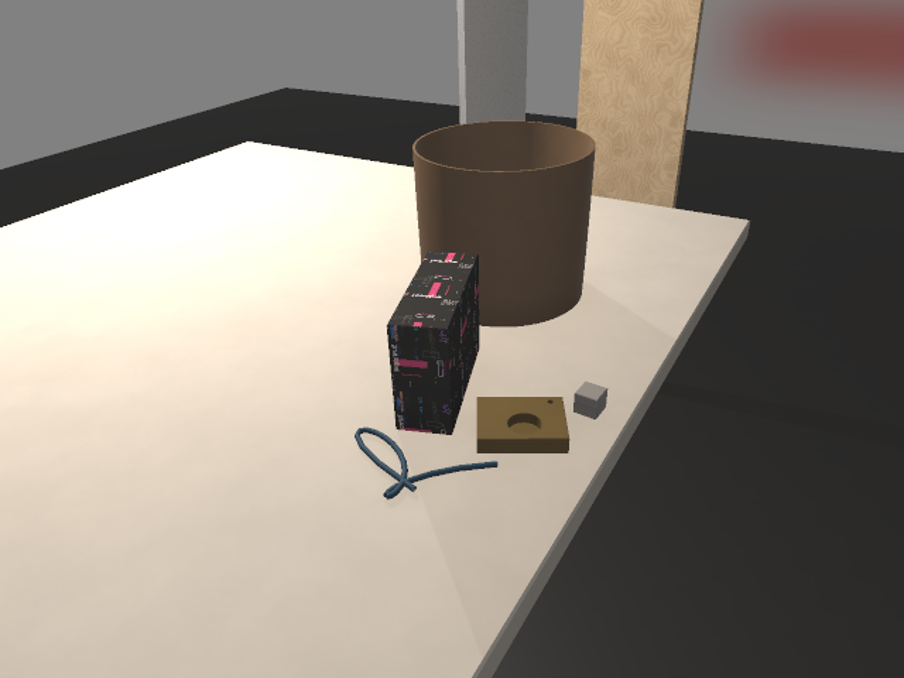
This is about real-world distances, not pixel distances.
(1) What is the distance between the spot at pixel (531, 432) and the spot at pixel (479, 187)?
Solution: 10.0 in.
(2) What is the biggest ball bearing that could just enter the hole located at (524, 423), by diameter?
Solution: 1.2 in.
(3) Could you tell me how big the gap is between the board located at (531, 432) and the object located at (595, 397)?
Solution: 0.4 in.
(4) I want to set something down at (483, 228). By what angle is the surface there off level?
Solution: 89 degrees.
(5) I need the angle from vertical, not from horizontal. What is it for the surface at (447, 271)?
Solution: 90 degrees.
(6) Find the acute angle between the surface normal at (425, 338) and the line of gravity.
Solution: 90 degrees.
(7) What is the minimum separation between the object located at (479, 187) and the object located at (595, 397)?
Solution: 5.8 in.
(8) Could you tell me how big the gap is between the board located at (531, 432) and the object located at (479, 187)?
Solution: 6.1 in.
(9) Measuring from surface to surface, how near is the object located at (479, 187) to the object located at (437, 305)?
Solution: 1.8 in.
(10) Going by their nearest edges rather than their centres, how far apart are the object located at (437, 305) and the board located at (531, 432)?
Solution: 0.6 in.
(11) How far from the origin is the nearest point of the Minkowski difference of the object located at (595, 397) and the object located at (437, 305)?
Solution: 4.1 in.
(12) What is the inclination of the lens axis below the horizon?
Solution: 31 degrees.
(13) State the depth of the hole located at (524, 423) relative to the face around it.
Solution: 0.4 in.
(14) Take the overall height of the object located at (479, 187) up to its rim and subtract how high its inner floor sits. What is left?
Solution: 6.9 in.
